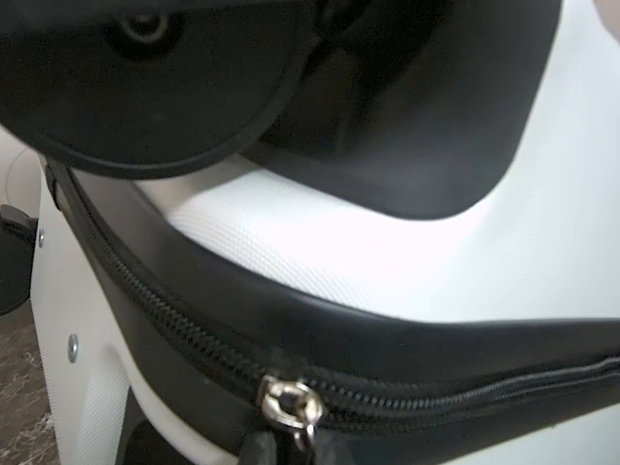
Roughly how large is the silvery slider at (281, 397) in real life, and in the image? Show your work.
Physical span ~ 1.3 cm
Endpoints: (263, 381), (314, 427)
Span in pixels = sqrt((314 - 263)**2 + (427 - 381)**2) = 69 px
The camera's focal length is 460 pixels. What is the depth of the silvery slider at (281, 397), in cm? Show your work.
Distance = focal length * physical span / span in pixels = 460 * 1.3 / 69 = 8.7 cm
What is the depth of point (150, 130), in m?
0.080
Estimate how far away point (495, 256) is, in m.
0.113
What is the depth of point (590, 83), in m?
0.127
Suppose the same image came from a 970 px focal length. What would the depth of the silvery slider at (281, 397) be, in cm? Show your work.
Distance = focal length * physical span / span in pixels = 970 * 1.3 / 69 = 18.3 cm
